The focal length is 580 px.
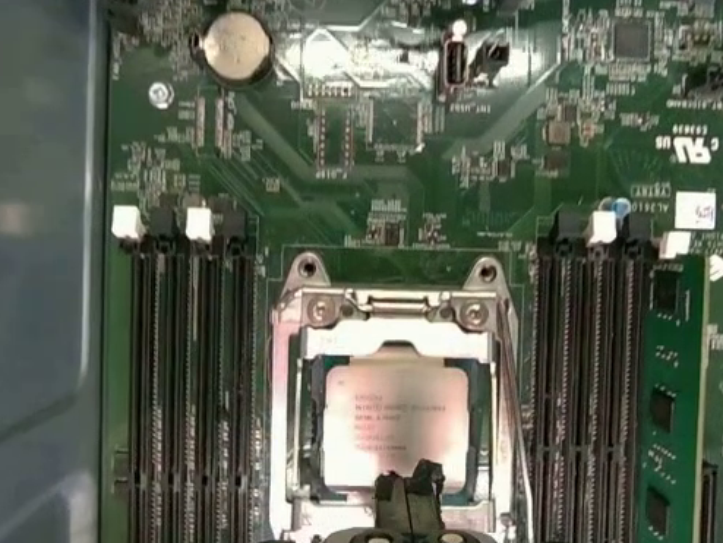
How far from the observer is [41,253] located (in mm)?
151

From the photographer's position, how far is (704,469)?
17.6cm

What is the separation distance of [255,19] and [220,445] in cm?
13.1

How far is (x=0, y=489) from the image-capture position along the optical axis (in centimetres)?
13.6

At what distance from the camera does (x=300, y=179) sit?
0.181 m

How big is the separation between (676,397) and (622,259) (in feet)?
0.140

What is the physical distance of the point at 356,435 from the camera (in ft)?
0.577

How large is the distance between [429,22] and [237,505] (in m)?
0.163

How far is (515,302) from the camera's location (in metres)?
0.183

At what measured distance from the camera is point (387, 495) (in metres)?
0.147

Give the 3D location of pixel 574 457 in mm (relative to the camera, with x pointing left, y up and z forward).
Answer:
(-67, -59, 183)

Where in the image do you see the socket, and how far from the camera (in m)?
(296, 413), 0.181 m

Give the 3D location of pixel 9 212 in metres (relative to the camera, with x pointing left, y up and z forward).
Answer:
(0.083, 0.014, 0.136)

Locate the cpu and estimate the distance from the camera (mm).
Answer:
(392,422), 176 mm

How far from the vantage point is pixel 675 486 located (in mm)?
162

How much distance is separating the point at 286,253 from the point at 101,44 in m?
0.085
